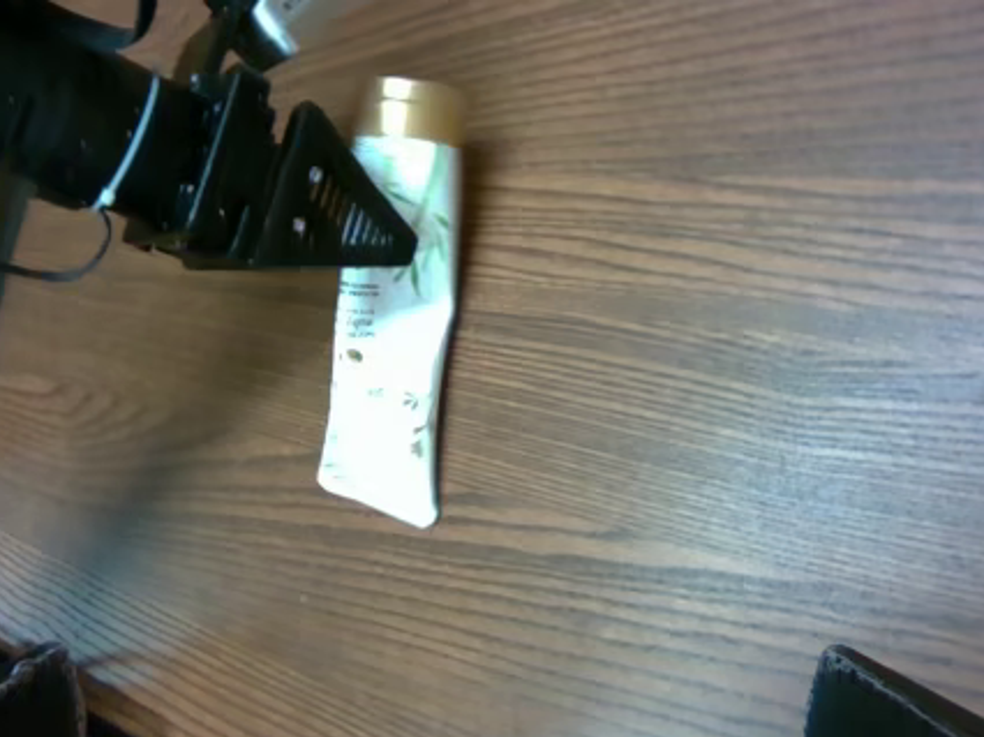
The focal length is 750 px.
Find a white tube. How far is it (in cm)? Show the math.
Position in the image: (393, 308)
Endpoints: (377, 510), (412, 81)
Size in pixels = √((412 - 377)² + (510 - 81)²) = 430 px
Physical size ≈ 21.0 cm
Distance = focal length × physical size / size in pixels = 750 × 21.0 / 430 = 36.6 cm
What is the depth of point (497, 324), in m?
0.380
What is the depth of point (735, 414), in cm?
31.7
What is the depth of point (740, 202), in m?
0.329
